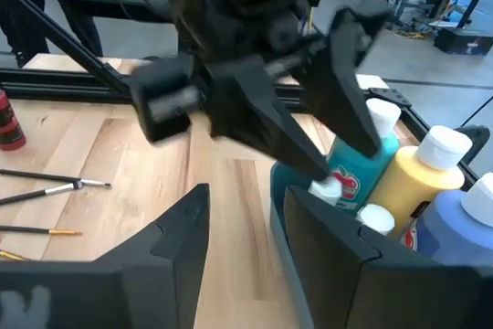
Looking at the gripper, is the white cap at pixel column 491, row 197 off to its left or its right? Right
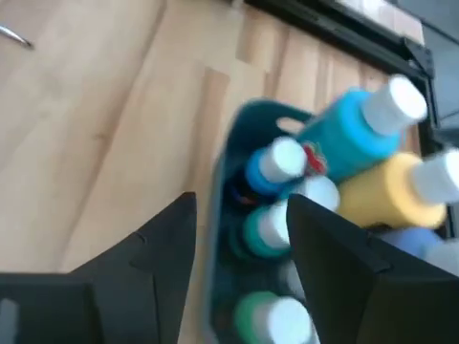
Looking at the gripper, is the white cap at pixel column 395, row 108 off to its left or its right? Right
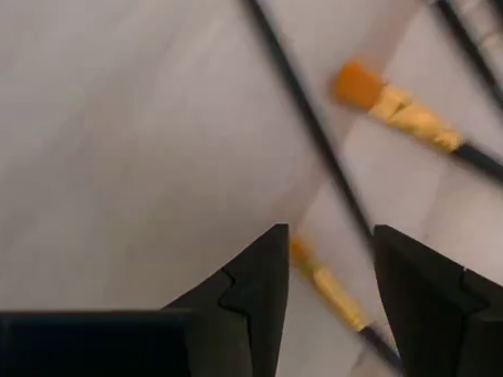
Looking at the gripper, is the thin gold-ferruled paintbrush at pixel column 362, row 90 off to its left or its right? Right
